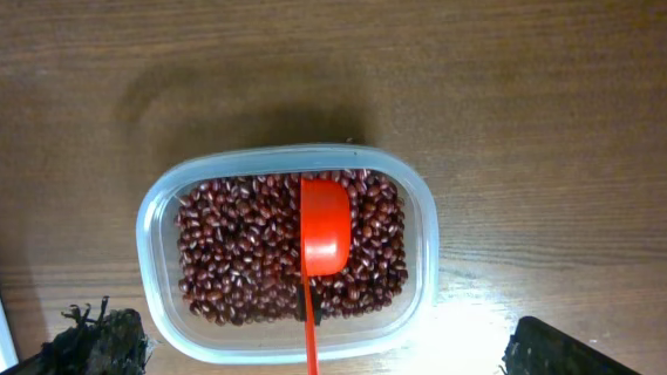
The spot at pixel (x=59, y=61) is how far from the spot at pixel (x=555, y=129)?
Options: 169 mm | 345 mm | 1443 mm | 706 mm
345 mm
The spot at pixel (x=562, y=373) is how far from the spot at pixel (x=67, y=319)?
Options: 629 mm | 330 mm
330 mm
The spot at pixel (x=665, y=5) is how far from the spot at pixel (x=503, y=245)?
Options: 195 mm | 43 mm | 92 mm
195 mm
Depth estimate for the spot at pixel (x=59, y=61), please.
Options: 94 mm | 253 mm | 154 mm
253 mm
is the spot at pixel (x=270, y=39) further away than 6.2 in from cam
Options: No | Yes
Yes
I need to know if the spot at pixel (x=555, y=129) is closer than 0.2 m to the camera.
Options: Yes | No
No
